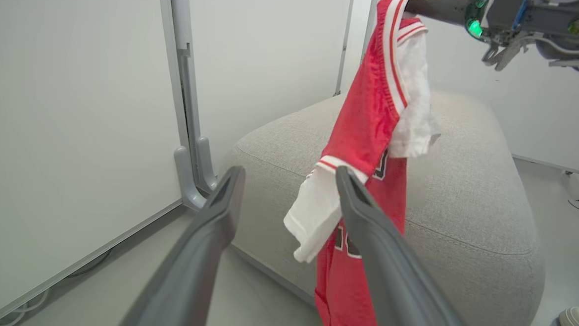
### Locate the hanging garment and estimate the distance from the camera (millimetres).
(372, 108), 212 mm

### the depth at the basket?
I don't see the basket anywhere in the frame.

